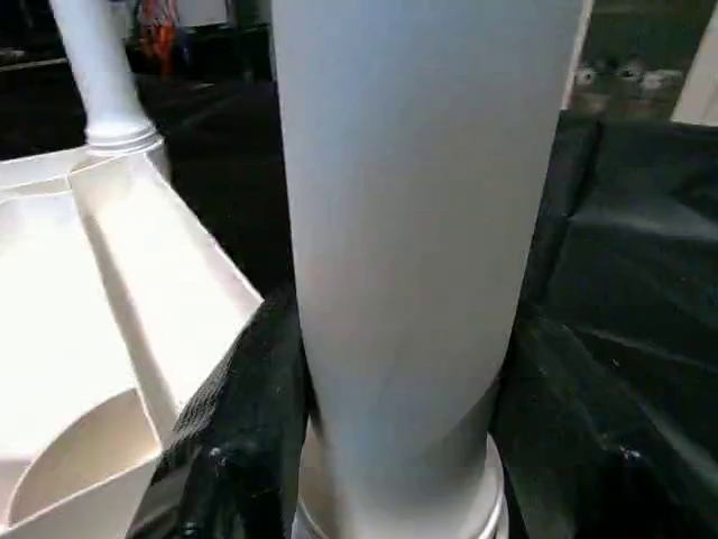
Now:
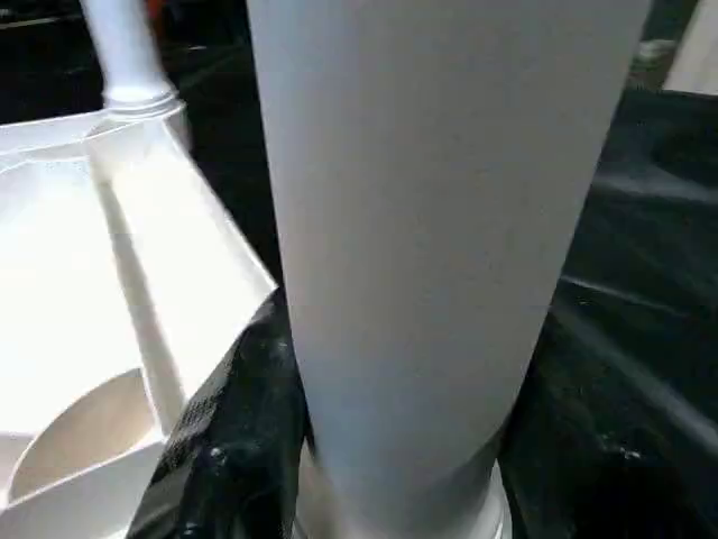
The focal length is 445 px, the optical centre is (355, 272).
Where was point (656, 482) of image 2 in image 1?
on the gripper
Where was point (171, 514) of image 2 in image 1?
on the gripper
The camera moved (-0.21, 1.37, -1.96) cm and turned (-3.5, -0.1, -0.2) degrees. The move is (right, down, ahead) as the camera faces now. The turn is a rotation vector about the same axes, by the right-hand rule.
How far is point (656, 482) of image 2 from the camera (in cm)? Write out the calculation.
Match in image 1: it moves with the camera, so can't triangulate
Depth by eye ≈ 5.0 cm
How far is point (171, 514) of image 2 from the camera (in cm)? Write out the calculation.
Match in image 1: it moves with the camera, so can't triangulate
Depth by eye ≈ 4.8 cm
